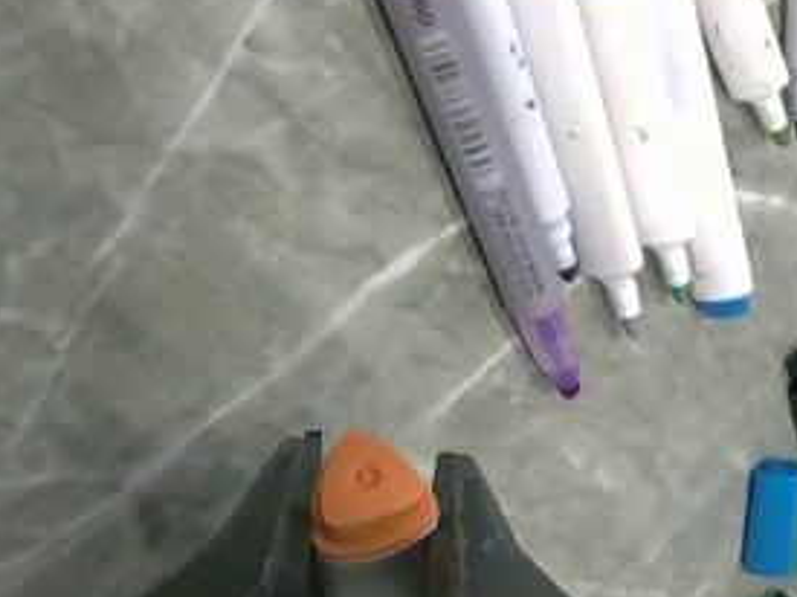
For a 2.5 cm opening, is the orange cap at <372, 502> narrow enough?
Yes
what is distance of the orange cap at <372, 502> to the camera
About 0.123 m
